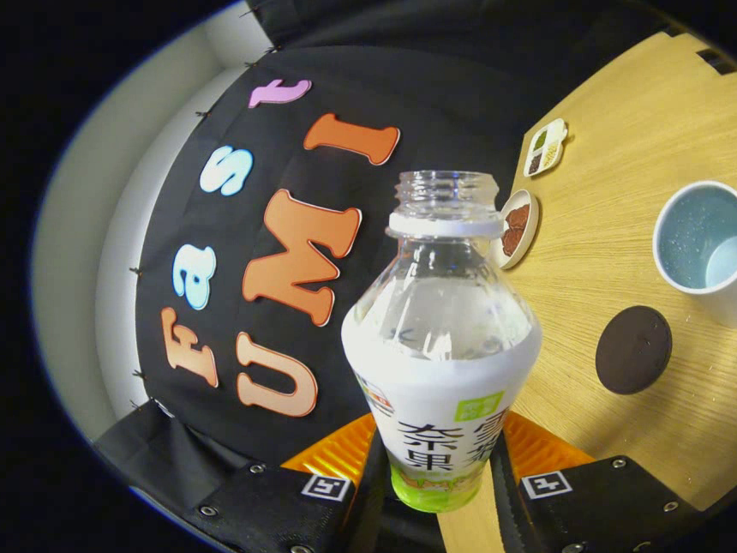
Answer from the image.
nearer of the round dark brown coaster at (633, 351) and the white label at (440, 374)	the white label
distance camera to point (224, 143)	34.4 inches
distance camera to point (278, 267)	30.7 inches
depth order point (562, 98) vs point (416, 480) - farther	point (562, 98)
point (252, 235) depth (from camera)	31.9 inches
distance camera to point (380, 299)	3.2 inches
point (327, 317) depth	29.9 inches
